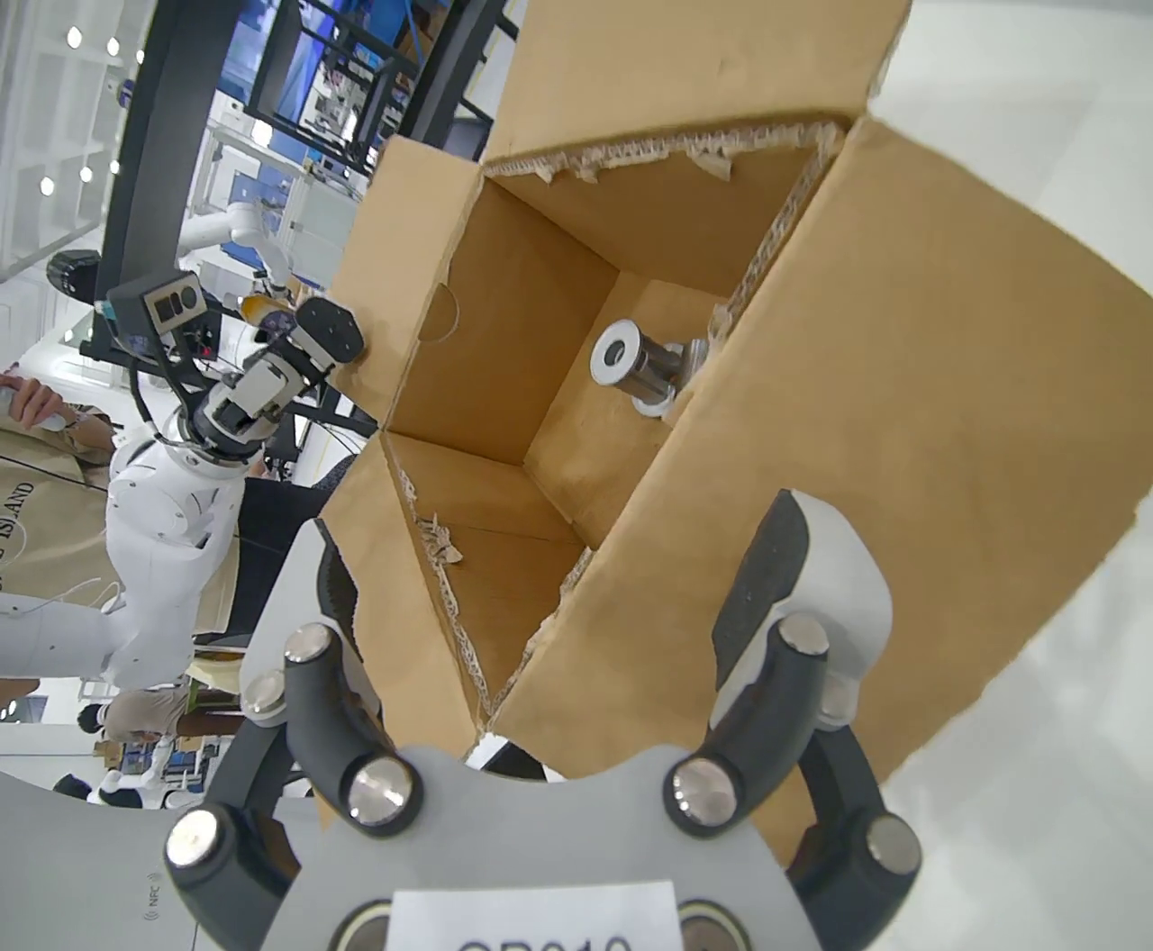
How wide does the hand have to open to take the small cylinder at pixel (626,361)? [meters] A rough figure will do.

A gripper closing on the small cylinder at pixel (626,361) needs an opening of about 0.04 meters.

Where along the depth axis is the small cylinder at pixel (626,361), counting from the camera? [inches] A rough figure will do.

The small cylinder at pixel (626,361) appears at a camera distance of 11 inches.

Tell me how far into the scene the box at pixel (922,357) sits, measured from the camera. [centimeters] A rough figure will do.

The depth of the box at pixel (922,357) is 11 centimeters.

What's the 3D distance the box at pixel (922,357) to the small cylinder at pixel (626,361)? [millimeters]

distance from the box at pixel (922,357) to the small cylinder at pixel (626,361) is roughly 190 millimeters

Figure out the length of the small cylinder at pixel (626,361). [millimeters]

In real life, the small cylinder at pixel (626,361) is about 61 millimeters long.

